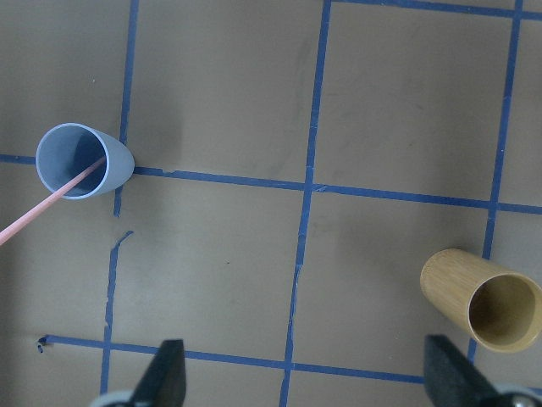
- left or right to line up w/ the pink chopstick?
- Left.
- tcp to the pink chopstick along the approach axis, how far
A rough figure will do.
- 0.22 meters.
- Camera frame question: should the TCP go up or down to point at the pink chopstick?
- Up.
